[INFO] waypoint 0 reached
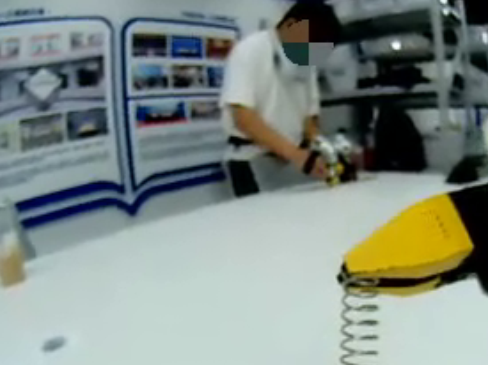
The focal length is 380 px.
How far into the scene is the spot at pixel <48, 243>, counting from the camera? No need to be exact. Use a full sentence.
The photo places the spot at pixel <48, 243> at a depth of 2.0 m.
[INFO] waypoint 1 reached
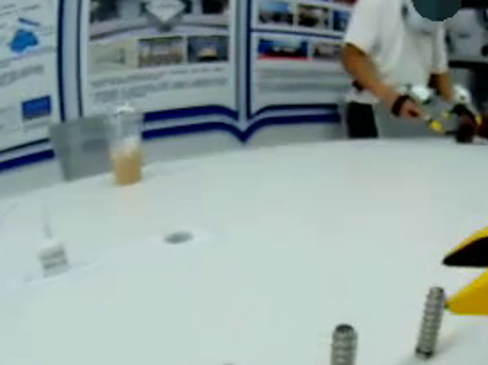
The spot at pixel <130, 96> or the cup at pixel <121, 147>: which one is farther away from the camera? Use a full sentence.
Comparing the spot at pixel <130, 96> with the cup at pixel <121, 147>, the object at greater depth is the spot at pixel <130, 96>.
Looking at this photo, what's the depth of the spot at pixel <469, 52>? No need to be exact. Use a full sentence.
The depth of the spot at pixel <469, 52> is 2.2 m.
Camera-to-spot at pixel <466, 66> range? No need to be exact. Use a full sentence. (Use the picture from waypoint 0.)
The spot at pixel <466, 66> is at a depth of 2.7 m.
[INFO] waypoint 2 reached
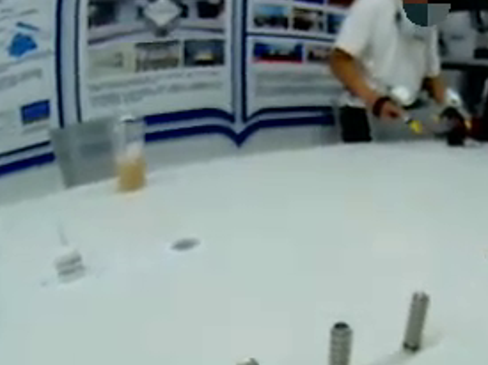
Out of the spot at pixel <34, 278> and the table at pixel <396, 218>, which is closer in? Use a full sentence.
In the comparison between the spot at pixel <34, 278> and the table at pixel <396, 218>, the closer to the camera is the spot at pixel <34, 278>.
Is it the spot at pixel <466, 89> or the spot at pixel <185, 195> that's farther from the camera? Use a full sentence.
Of the two, the spot at pixel <466, 89> and the spot at pixel <185, 195>, the farther is the spot at pixel <466, 89>.
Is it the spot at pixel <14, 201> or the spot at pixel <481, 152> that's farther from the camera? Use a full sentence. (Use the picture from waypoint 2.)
Comparing the spot at pixel <481, 152> and the spot at pixel <14, 201>, the more distant object is the spot at pixel <14, 201>.
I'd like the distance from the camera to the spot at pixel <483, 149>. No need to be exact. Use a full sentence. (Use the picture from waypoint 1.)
The spot at pixel <483, 149> has a depth from the camera of 1.3 m.
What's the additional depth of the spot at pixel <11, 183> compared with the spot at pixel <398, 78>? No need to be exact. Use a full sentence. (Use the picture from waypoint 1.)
Depth-wise, the spot at pixel <11, 183> exceeds the spot at pixel <398, 78> by 0.5 m.
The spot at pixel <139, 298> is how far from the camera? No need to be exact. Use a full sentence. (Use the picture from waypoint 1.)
The camera sees the spot at pixel <139, 298> at a depth of 0.4 m.
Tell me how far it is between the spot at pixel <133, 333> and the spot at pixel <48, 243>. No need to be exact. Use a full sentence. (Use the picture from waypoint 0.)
The direct distance between the spot at pixel <133, 333> and the spot at pixel <48, 243> works out to 1.9 m.
